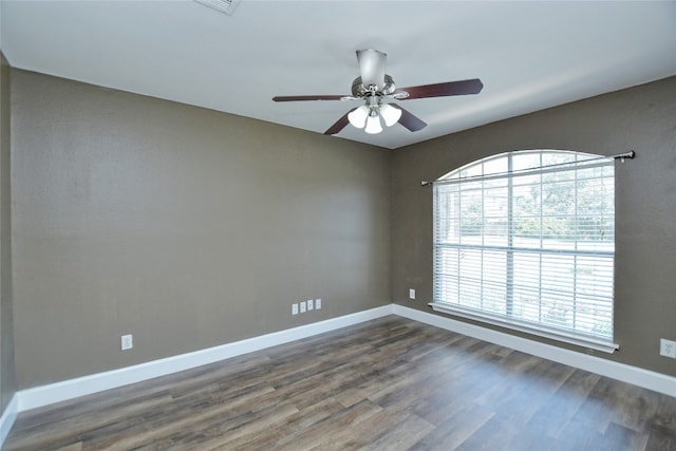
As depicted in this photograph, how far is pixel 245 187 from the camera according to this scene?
3291 mm

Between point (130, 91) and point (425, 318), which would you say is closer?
point (130, 91)

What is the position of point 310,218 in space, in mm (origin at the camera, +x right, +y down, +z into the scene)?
(-354, -94, 3805)

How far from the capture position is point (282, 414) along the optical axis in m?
2.21

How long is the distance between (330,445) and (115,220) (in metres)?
2.45

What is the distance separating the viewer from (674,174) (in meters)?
2.42

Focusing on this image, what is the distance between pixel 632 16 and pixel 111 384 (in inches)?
177

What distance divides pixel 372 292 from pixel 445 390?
2013 millimetres

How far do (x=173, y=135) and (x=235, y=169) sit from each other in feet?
2.09

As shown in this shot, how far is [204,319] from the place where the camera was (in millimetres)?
3006

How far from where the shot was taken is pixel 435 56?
7.04 ft

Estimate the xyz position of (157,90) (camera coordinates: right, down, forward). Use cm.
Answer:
(-157, -118, 263)

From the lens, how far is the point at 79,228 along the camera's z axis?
2443 millimetres

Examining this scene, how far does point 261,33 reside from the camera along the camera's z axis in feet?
6.09

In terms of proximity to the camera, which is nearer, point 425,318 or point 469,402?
point 469,402

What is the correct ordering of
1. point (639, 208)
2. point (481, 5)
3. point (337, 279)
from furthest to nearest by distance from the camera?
1. point (337, 279)
2. point (639, 208)
3. point (481, 5)

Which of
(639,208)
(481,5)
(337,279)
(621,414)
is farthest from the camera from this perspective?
(337,279)

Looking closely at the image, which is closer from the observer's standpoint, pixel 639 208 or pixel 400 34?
pixel 400 34

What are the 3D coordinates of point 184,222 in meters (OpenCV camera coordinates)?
(-1.49, -0.03, 2.92)

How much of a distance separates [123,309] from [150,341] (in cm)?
38

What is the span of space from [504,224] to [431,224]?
36.9 inches

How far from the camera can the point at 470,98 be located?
111 inches

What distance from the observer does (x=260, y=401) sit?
2.37m
